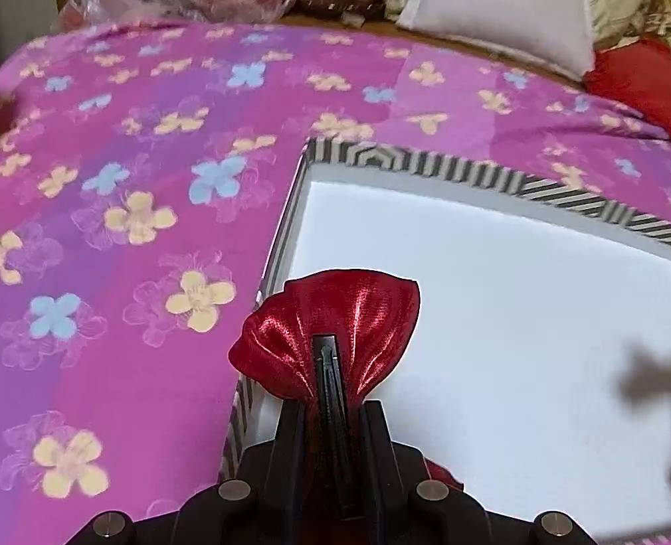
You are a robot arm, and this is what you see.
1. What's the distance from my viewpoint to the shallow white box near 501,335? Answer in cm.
Its depth is about 20.8 cm.
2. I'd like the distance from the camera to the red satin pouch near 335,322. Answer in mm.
123 mm, roughly.
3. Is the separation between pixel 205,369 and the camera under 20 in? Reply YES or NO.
YES
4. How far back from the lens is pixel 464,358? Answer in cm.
I'd estimate 19.7 cm.
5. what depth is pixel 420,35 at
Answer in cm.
66.4 cm from the camera.
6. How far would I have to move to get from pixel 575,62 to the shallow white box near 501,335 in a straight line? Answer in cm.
Around 72.6 cm.
